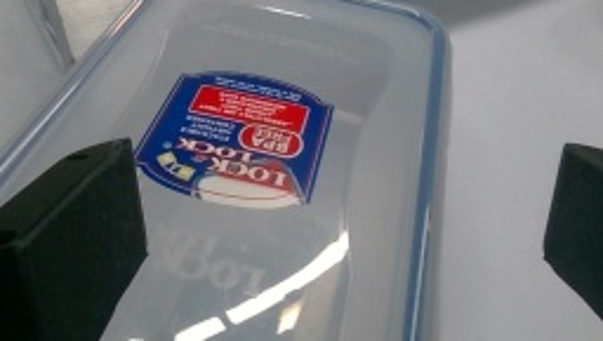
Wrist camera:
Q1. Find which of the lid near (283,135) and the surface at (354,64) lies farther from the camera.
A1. the surface at (354,64)

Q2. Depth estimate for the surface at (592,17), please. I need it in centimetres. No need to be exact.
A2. 36 cm

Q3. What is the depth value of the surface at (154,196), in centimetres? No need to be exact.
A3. 14 cm

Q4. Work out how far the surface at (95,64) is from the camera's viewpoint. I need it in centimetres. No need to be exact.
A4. 18 cm

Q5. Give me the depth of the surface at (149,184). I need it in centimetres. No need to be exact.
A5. 14 cm

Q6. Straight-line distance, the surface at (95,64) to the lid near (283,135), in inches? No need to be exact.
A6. 3 in

